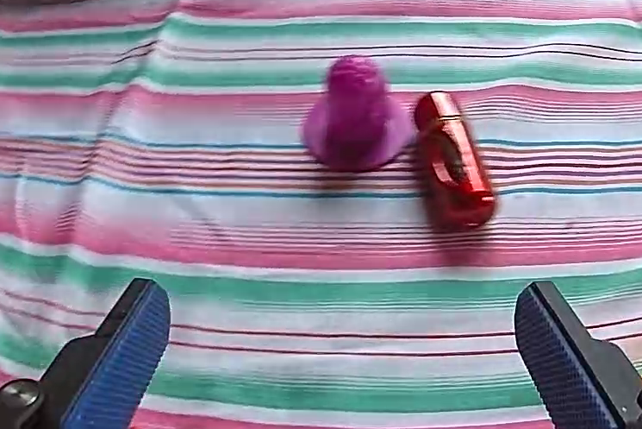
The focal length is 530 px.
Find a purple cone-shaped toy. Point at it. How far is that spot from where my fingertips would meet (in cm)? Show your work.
Where the fingertips would meet: at (345, 286), depth ≈ 12.9 cm
Purple cone-shaped toy: at (356, 126), depth ≈ 25.8 cm
Ahead = object depth − fingertip depth = 25.8 − 12.9 = 12.9 cm
Right of the fingertips ≈ 0.6 cm
Down from the fingertips ≈ -4.3 cm
Straight-line distance = √(ahead² + right² + down²) = √(12.9² + 0.6² + (-4.3)²) = 13.6 cm
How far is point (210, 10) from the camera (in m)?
0.35
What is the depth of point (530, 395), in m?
0.18
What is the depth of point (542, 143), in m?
0.26
